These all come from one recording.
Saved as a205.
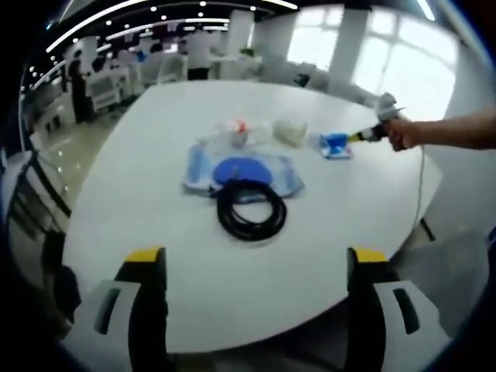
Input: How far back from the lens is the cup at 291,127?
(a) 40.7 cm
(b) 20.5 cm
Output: (a) 40.7 cm
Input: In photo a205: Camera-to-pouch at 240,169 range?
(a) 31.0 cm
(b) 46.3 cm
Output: (a) 31.0 cm
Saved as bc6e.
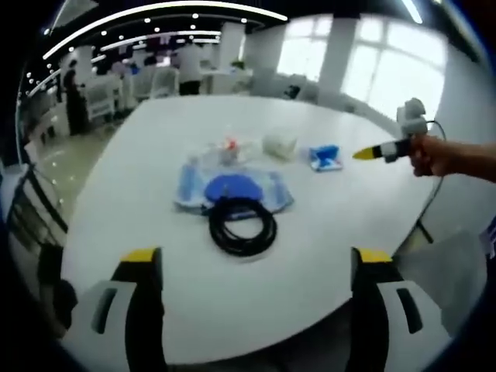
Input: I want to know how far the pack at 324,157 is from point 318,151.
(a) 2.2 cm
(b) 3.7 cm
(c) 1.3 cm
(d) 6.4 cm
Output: (b) 3.7 cm
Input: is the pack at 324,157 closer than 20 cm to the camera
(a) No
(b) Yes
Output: (a) No
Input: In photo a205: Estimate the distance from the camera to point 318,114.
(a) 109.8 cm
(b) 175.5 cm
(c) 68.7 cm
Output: (c) 68.7 cm
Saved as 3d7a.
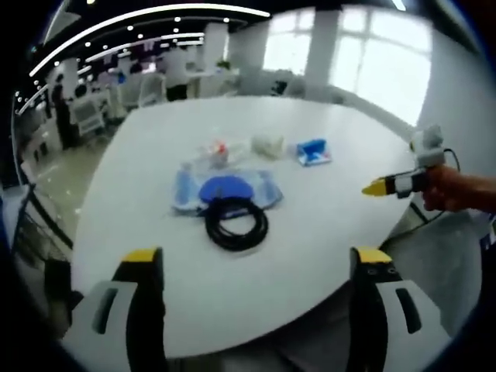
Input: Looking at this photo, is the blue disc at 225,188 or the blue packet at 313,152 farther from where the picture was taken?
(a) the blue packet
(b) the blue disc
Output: (a) the blue packet
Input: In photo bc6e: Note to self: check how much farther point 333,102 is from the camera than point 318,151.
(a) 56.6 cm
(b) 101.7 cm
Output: (b) 101.7 cm
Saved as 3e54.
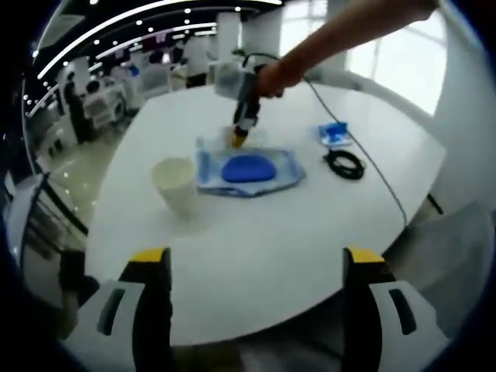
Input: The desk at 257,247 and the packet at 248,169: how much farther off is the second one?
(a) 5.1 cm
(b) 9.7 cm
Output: (b) 9.7 cm
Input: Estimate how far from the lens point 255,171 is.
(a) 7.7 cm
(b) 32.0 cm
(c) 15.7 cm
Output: (b) 32.0 cm
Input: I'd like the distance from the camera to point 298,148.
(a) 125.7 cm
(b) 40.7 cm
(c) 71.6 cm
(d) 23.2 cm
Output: (b) 40.7 cm
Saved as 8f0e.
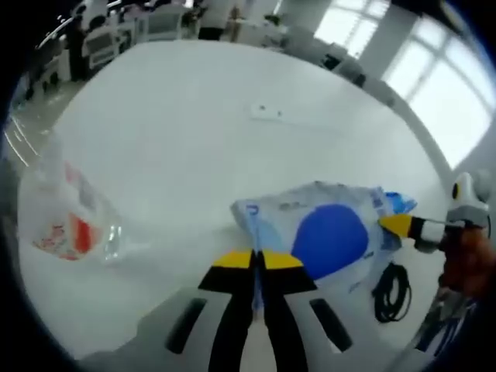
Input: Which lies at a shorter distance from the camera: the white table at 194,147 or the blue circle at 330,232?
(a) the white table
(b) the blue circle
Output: (b) the blue circle
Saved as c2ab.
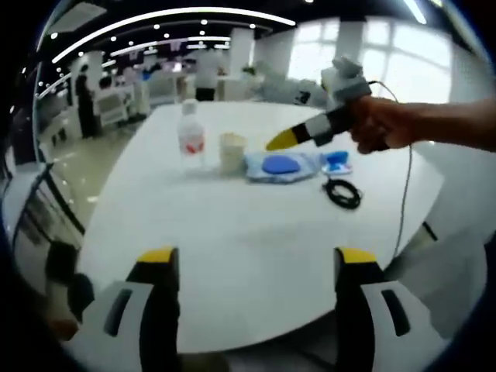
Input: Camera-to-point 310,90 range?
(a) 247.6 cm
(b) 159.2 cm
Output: (a) 247.6 cm
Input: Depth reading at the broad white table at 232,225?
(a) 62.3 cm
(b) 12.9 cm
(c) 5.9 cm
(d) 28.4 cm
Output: (d) 28.4 cm
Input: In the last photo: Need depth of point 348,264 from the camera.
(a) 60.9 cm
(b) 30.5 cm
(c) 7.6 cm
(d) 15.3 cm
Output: (c) 7.6 cm
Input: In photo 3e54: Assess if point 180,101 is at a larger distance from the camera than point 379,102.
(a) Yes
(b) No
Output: (b) No
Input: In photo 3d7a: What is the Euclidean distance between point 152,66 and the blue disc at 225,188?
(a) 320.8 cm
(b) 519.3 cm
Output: (a) 320.8 cm
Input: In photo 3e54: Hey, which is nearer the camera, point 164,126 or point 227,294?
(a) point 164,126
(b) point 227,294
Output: (b) point 227,294
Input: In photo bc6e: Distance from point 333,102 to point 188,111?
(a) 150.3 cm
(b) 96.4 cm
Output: (a) 150.3 cm
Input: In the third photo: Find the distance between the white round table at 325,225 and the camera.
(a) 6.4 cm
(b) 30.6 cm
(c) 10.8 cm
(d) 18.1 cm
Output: (b) 30.6 cm
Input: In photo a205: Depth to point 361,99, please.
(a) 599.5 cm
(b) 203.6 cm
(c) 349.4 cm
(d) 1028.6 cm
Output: (b) 203.6 cm
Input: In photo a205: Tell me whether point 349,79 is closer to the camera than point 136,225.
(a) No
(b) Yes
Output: (a) No
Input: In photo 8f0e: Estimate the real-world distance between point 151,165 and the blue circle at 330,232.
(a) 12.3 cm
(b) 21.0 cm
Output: (b) 21.0 cm
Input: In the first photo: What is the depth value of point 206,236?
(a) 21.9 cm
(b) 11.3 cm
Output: (a) 21.9 cm
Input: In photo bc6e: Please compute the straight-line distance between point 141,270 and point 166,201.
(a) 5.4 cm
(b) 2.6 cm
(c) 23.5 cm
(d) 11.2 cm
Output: (c) 23.5 cm
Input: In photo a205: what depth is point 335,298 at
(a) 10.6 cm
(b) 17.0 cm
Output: (b) 17.0 cm
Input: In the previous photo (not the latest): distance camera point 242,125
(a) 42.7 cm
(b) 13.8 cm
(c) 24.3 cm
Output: (c) 24.3 cm
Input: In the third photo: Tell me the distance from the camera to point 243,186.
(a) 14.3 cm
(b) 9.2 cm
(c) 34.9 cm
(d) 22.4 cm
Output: (c) 34.9 cm
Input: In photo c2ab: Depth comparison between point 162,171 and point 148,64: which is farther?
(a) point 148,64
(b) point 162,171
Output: (a) point 148,64
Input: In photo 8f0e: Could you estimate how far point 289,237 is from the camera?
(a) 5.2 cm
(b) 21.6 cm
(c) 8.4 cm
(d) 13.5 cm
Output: (d) 13.5 cm
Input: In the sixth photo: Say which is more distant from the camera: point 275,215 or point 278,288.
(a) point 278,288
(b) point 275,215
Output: (b) point 275,215
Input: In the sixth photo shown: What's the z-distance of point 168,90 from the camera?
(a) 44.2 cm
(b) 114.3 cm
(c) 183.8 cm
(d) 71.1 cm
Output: (c) 183.8 cm
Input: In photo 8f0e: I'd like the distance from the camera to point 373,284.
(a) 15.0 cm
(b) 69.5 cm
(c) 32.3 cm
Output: (a) 15.0 cm
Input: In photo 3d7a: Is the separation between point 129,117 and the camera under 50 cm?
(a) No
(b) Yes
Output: (a) No
